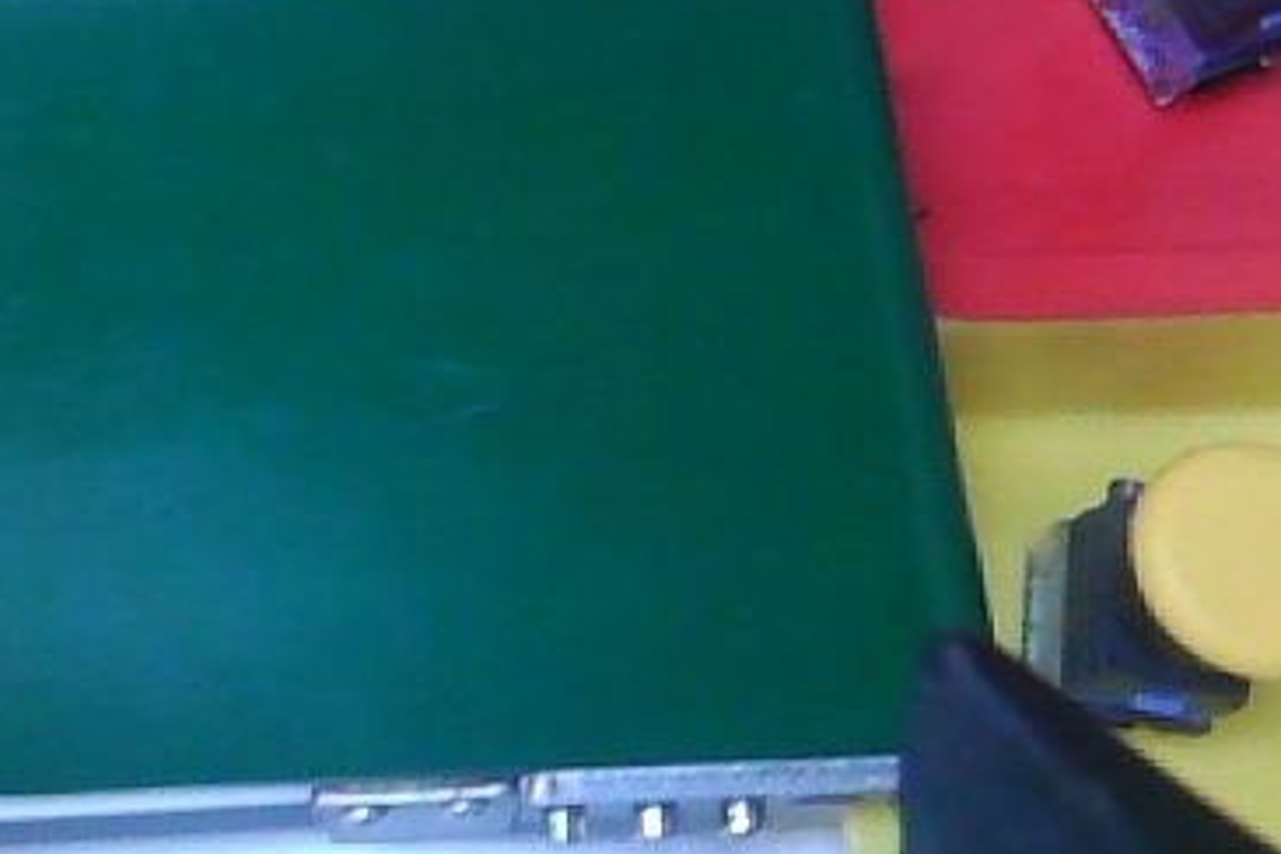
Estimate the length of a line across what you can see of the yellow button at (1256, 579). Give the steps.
True size ≈ 3.6 cm
Edges: (1256, 446), (1256, 677)
Size in pixels = 677 - 446 = 231 px
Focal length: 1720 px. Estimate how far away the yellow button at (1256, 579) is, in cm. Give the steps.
Distance from the camera = focal length × true size / size in pixels = 1720 × 3.6 / 231 = 26.8 cm
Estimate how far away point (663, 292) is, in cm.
29.5
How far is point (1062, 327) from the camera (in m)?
0.34
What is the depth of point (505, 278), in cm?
29.6
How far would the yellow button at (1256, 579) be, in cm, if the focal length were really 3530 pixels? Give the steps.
Distance from the camera = focal length × true size / size in pixels = 3530 × 3.6 / 231 = 55.0 cm
